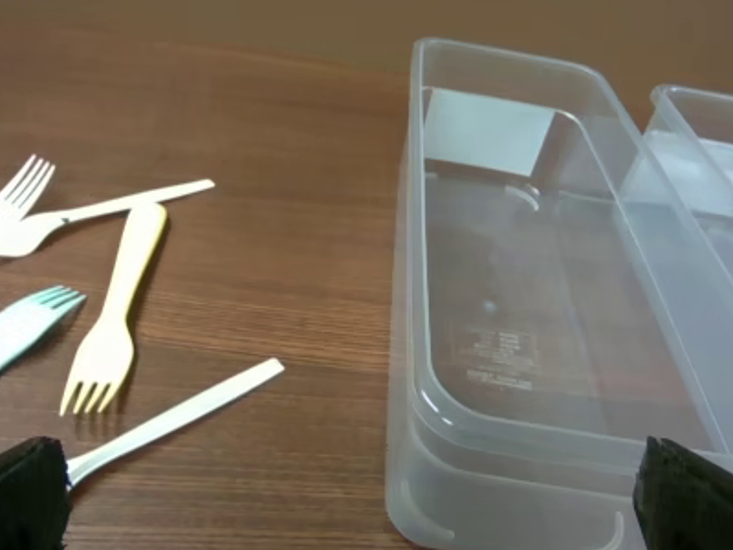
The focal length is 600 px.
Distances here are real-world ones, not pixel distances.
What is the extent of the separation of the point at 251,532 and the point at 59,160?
0.293 meters

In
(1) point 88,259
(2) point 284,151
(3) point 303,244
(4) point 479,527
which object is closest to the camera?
(4) point 479,527

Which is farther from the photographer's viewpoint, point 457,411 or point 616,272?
point 616,272

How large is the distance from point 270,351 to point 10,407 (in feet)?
0.391

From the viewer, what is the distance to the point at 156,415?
0.880 ft

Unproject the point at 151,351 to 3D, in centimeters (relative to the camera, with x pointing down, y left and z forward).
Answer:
(3.8, 10.7, 29.4)

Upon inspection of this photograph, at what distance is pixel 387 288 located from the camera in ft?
1.166

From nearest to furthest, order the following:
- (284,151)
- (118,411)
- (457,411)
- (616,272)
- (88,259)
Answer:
(457,411)
(118,411)
(88,259)
(616,272)
(284,151)

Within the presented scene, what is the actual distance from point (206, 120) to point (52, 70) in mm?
149

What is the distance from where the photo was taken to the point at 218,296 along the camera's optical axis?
329mm

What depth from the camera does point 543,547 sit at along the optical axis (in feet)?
0.772

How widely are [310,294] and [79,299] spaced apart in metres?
0.123

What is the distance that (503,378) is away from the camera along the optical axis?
317 millimetres

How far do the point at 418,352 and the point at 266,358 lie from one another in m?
0.133

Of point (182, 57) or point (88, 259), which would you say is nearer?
point (88, 259)

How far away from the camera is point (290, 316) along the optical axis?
32.7cm

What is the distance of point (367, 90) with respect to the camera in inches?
21.92

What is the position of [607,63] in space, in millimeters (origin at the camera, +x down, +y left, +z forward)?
(-211, -240, 590)

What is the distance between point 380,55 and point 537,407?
0.406m

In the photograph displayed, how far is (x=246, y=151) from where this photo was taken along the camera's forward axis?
17.48 inches

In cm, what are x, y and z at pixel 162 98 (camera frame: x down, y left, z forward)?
(-14.7, 16.9, 48.4)

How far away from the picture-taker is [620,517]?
207 mm
